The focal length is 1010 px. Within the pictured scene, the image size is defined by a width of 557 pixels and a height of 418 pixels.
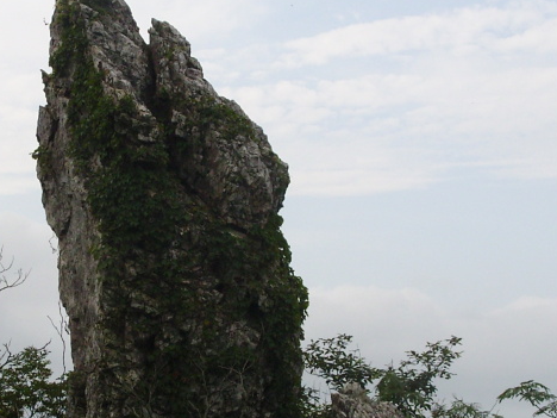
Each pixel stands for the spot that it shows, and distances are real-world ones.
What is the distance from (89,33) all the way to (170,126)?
2.08m

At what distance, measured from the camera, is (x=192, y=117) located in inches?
619

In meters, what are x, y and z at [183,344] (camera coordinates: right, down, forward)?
(-1.37, 1.97, 14.55)

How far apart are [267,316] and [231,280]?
2.54ft

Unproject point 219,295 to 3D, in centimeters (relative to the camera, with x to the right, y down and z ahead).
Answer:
(-88, 129, 1497)

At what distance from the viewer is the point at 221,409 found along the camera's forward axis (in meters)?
14.4

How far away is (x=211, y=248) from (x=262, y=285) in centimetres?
97

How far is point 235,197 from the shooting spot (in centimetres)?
1550

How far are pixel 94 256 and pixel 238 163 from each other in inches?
104

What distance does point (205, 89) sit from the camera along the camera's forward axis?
16.1 m

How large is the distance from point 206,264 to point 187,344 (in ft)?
4.19

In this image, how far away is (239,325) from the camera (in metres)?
15.0

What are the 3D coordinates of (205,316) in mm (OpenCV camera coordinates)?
(-1074, 1572, 14725)

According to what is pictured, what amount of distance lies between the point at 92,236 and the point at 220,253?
6.47 ft

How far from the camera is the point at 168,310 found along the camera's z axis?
14662mm

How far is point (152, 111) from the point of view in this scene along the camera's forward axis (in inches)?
635

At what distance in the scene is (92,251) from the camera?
1491 centimetres

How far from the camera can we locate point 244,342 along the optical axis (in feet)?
48.9
